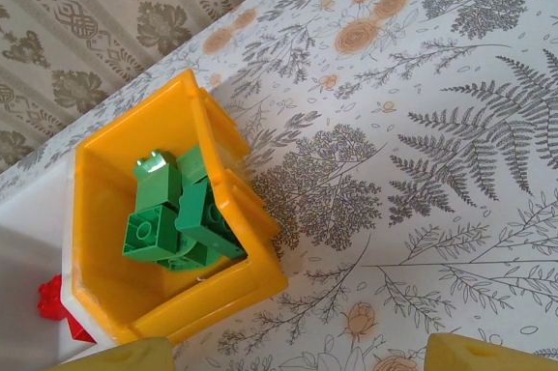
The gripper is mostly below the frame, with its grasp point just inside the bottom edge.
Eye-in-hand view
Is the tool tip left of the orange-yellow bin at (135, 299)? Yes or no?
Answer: no
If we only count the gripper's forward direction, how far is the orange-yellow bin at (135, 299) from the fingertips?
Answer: 0.147 m
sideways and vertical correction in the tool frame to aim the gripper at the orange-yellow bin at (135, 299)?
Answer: 0.114 m left / 0.100 m down
